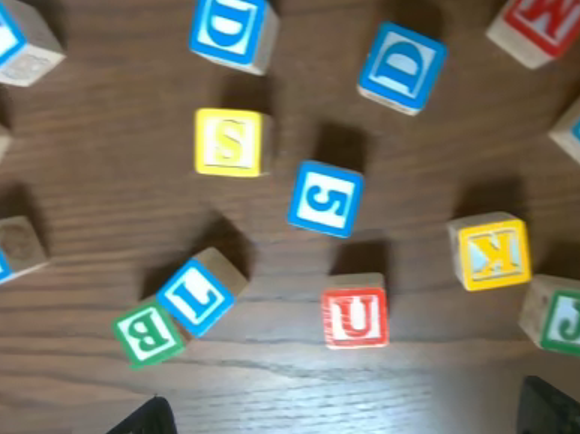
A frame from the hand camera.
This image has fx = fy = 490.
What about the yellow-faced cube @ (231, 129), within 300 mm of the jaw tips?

Yes.

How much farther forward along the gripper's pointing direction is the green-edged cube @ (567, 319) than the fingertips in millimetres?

123 mm.

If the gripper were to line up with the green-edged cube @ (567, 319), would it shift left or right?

Right.

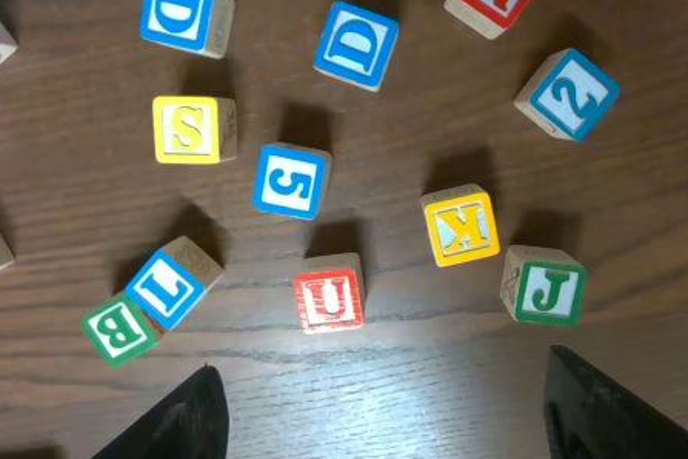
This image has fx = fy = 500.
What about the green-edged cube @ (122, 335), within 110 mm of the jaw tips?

No.

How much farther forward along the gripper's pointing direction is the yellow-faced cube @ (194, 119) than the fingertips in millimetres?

151 mm.

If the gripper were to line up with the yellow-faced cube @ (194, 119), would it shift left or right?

Left.

